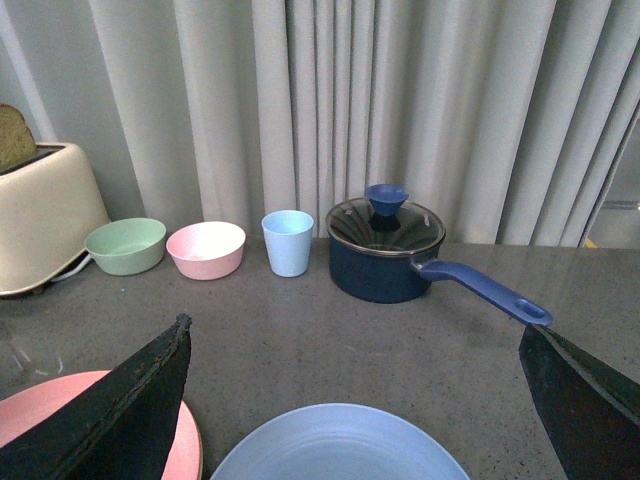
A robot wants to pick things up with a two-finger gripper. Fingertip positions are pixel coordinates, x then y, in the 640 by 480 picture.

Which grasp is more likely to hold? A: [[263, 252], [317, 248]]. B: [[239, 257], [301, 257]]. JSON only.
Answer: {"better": "A", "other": "slips"}

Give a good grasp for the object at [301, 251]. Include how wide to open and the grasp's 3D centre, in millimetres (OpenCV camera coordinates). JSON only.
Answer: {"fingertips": [[258, 247], [318, 247]], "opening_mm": 88, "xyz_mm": [-47, 5, 589]}

